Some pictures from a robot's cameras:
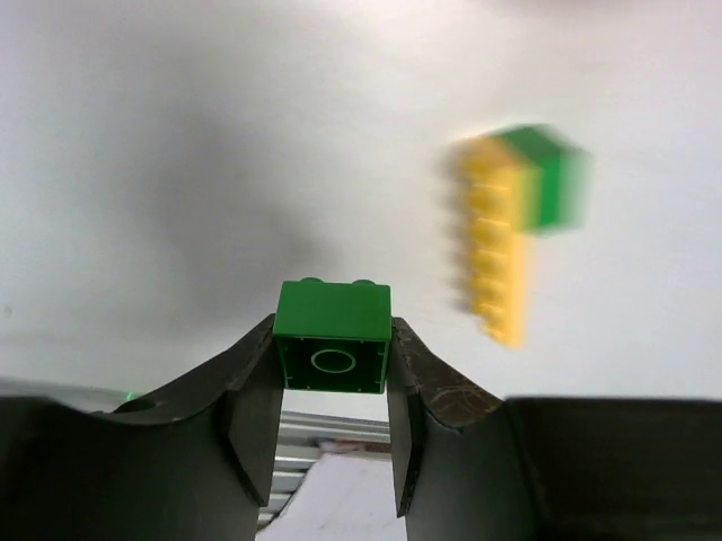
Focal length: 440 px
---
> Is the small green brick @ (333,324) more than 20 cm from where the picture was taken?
no
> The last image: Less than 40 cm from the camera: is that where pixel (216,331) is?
yes
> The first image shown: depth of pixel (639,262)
roughly 24.2 cm
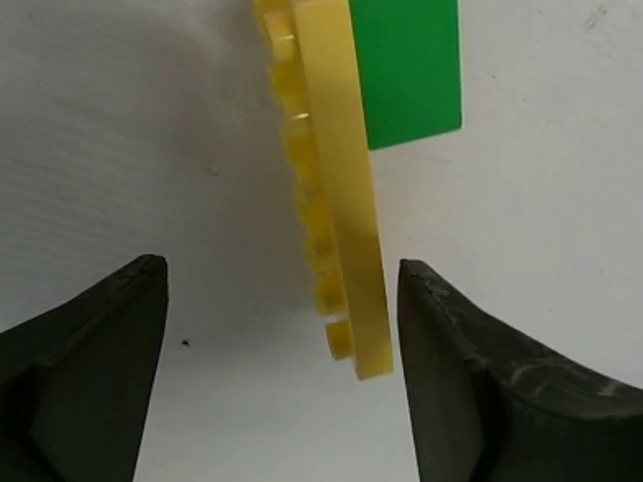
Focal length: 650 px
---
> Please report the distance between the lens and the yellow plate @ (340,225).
roughly 13.4 cm
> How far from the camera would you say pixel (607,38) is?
roughly 15.8 cm
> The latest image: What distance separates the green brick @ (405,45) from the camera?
roughly 11.3 cm
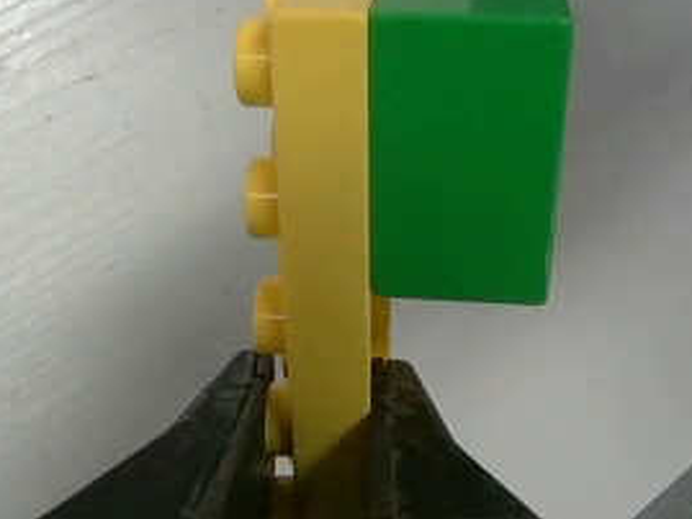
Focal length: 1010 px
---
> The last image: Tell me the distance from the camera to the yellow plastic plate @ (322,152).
roughly 10.3 cm
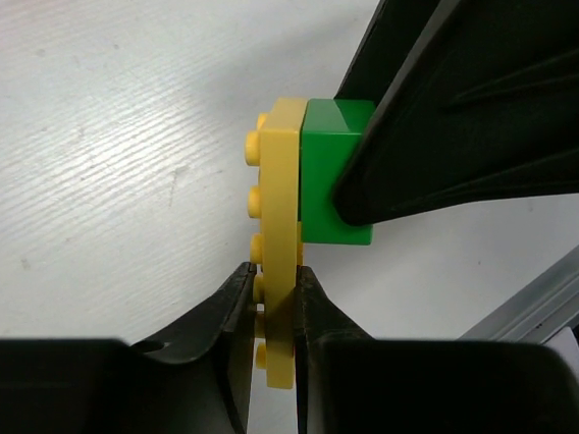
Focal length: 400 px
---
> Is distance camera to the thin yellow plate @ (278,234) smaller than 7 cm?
no
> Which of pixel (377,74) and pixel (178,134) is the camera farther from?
pixel (178,134)
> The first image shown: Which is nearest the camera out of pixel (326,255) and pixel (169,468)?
pixel (169,468)
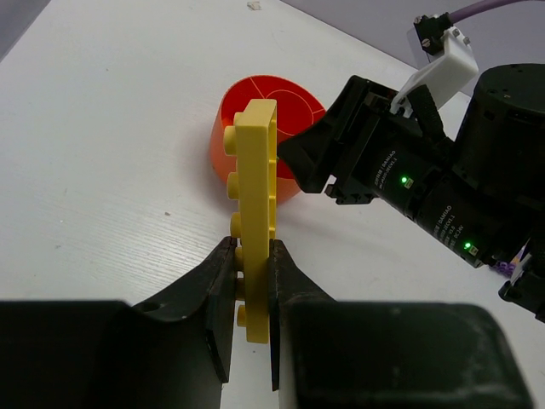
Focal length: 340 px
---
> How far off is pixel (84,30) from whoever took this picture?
roughly 46.8 cm
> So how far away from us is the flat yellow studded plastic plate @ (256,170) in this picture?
roughly 10.4 cm
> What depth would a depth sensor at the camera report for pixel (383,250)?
roughly 50.1 cm
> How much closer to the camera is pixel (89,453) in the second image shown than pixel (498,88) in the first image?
7.0 cm
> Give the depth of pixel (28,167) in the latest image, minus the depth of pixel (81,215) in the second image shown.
22.2 cm
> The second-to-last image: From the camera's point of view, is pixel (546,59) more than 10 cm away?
no
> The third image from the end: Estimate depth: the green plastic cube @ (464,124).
roughly 10.0 cm
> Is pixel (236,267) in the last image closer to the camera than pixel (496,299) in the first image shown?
yes
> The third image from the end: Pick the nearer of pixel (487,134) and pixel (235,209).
pixel (487,134)
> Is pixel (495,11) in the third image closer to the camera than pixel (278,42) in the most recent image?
yes
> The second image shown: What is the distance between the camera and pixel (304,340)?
roughly 19.5 cm
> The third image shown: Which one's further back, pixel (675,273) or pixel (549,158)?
pixel (675,273)
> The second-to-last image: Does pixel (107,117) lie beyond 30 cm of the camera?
no
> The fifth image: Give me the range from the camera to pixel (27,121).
roughly 39.4 cm
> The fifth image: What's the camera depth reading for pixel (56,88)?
roughly 42.2 cm
